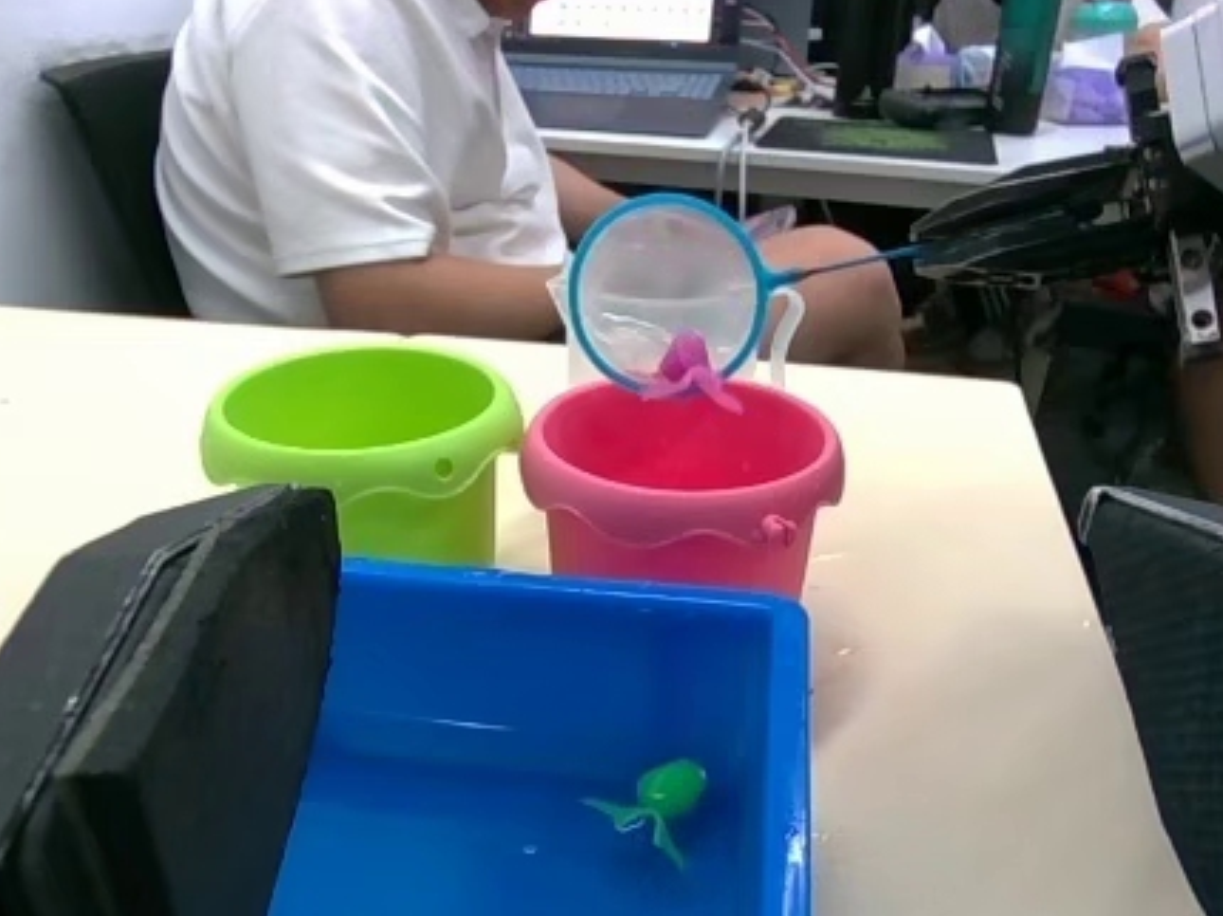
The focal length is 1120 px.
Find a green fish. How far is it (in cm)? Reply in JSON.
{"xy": [672, 789], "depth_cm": 33.9}
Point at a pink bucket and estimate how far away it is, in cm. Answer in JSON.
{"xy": [689, 502], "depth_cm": 35.3}
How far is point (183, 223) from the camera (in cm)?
93.3
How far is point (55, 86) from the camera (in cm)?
89.3
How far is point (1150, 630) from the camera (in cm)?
8.9
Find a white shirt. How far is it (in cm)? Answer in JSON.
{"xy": [348, 126], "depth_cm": 87.2}
